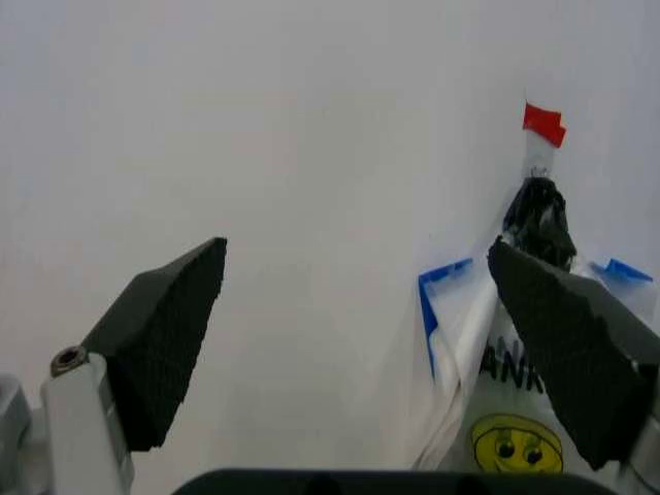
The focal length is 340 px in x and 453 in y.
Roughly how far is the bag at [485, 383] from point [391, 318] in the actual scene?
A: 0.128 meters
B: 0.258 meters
A: 0.128 meters
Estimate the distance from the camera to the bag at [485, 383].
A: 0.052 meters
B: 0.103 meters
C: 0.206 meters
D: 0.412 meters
D: 0.412 meters
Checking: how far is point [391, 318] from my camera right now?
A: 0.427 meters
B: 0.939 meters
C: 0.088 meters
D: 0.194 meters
A: 0.427 meters
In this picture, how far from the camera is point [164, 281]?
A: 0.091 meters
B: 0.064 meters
A: 0.091 meters
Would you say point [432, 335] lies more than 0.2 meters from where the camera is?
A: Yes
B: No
A: Yes
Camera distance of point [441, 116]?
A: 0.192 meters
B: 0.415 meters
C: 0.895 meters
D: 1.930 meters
B: 0.415 meters
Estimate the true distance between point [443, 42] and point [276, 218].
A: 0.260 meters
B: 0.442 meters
A: 0.260 meters
